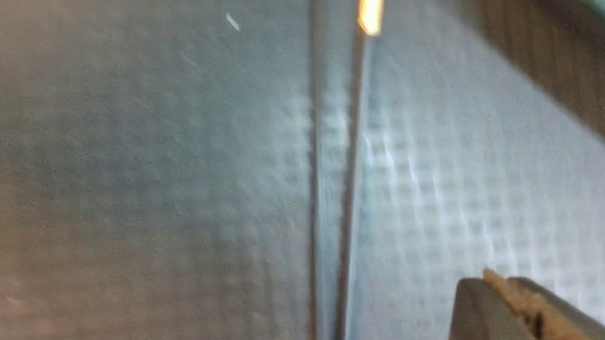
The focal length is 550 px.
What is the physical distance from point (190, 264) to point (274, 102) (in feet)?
0.28

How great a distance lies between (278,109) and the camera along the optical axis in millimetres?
260

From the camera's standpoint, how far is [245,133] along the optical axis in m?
0.26

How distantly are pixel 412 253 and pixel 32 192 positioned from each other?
0.570ft

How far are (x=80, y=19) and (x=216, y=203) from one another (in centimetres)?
10.7

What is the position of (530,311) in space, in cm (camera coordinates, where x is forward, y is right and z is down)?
(9.7, 3.9, 2.4)

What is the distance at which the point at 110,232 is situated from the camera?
0.810 ft

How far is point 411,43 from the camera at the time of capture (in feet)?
0.88

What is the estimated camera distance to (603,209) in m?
0.27

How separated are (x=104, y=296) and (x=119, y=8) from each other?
13.3 cm

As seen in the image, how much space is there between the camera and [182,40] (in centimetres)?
26.2

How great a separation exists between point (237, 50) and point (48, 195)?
0.355ft

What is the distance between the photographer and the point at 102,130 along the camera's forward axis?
254 millimetres

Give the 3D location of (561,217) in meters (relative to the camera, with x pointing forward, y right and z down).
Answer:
(0.265, 0.122, 0.022)

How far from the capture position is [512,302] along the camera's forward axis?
9.9cm

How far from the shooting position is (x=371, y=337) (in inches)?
10.01

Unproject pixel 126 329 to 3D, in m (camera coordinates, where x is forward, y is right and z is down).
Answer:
(0.240, -0.076, 0.069)

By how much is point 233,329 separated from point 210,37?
135mm
